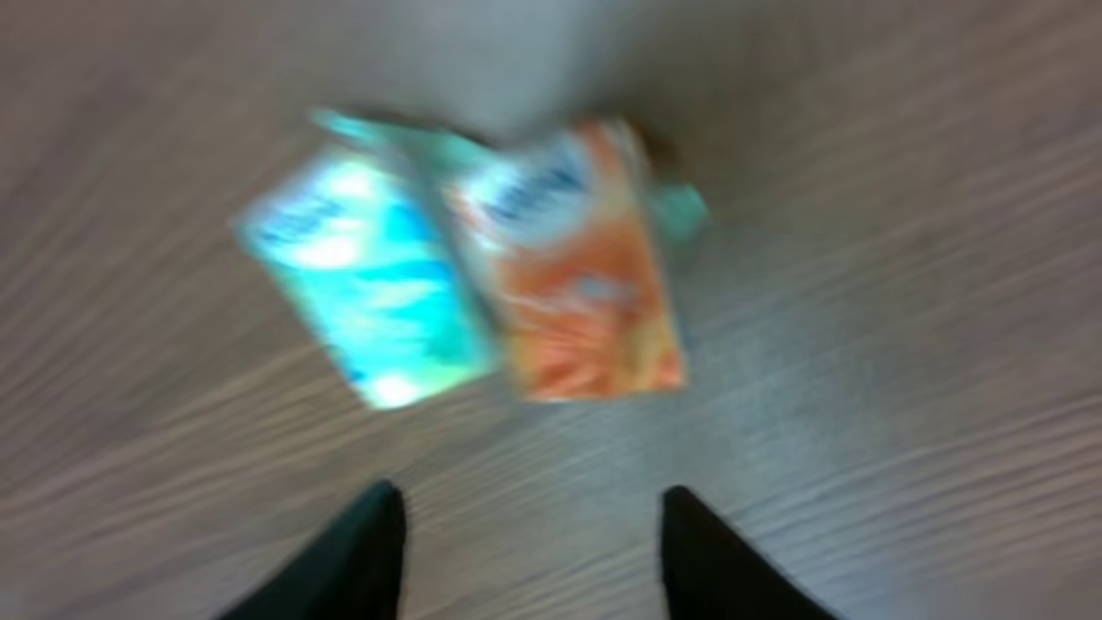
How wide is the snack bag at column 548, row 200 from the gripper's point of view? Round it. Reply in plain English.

That'd be about 5 cm.

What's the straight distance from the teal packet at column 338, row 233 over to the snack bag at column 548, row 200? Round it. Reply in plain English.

6 cm

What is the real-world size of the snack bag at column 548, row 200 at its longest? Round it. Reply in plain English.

close to 7 cm

